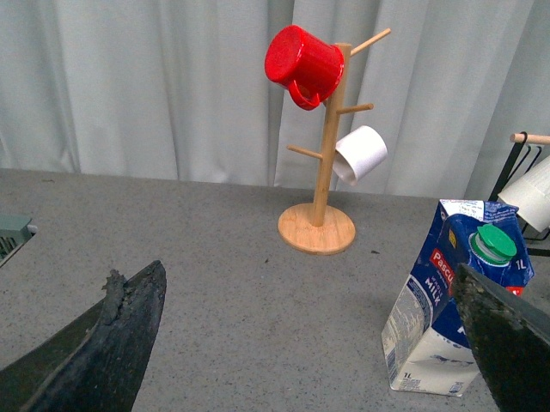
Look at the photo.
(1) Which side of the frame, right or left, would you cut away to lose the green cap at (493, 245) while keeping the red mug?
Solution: Right
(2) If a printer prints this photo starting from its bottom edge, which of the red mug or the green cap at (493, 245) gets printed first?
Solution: The green cap
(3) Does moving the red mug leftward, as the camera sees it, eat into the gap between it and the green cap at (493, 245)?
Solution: No
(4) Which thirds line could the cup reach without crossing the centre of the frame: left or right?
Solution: Right
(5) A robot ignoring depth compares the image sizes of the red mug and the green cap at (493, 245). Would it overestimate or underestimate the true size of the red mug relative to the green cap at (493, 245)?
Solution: Underestimate
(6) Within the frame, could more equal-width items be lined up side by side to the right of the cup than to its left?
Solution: No
